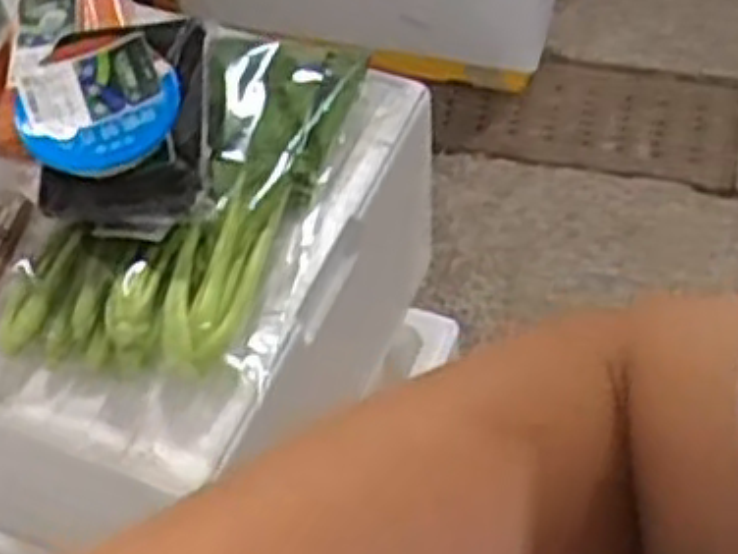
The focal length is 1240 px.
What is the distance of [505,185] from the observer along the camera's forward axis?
5.662 ft

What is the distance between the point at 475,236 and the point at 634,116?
364 millimetres

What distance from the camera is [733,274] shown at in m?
1.717

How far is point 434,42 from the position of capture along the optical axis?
198.9 cm

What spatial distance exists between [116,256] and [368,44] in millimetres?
1154

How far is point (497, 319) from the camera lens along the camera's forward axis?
1.624 meters

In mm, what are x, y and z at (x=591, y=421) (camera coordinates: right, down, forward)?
(56, 36, 311)

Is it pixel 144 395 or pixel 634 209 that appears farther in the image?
pixel 634 209

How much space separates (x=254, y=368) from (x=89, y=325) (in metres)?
0.116

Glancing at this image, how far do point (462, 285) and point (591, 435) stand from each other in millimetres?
1318

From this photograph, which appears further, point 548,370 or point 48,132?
point 48,132

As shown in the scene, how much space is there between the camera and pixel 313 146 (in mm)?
965

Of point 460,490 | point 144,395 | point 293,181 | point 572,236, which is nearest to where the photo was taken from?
point 460,490

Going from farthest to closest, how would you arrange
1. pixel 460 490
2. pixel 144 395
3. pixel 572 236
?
pixel 572 236, pixel 144 395, pixel 460 490

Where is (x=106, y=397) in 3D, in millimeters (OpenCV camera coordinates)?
(-180, 83, 849)

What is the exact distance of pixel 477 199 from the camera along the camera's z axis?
1.697 m

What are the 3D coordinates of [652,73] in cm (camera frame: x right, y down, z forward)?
(42.6, -30.5, 188.0)

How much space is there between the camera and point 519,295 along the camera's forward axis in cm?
164.1

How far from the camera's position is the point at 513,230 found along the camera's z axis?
1679mm

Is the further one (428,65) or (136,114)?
(428,65)

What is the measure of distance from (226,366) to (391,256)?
1.308 feet

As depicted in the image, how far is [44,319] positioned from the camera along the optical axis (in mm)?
874

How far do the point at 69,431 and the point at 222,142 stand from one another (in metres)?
0.268
